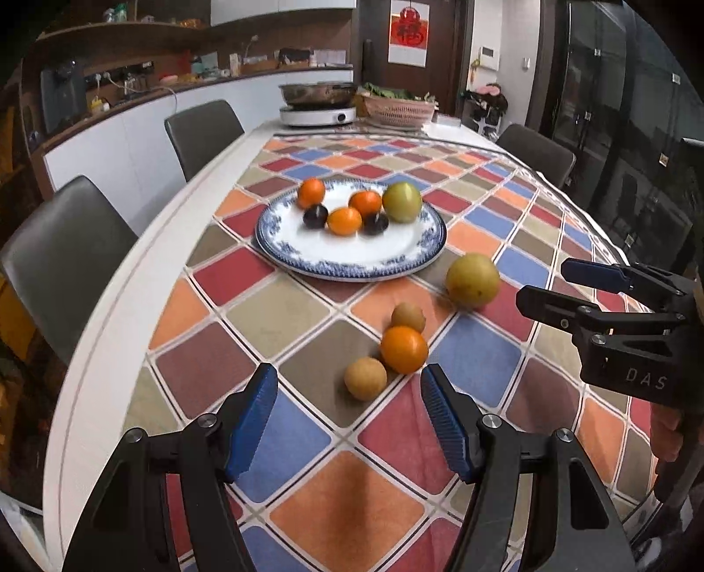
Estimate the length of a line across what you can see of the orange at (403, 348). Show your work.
Real size: about 3.0 cm
Edges: (392, 368), (414, 330)
Size in the image = sqrt((414 - 392)^2 + (368 - 330)^2) = 44 px
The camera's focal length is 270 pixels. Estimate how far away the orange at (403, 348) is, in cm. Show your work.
Distance = focal length * real size / size in the image = 270 * 3.0 / 44 = 18.4 cm
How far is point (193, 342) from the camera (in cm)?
19.8
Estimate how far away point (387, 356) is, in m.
0.179
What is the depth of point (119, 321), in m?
0.207
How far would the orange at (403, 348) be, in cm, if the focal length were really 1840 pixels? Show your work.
Distance = focal length * real size / size in the image = 1840 * 3.0 / 44 = 125.5 cm
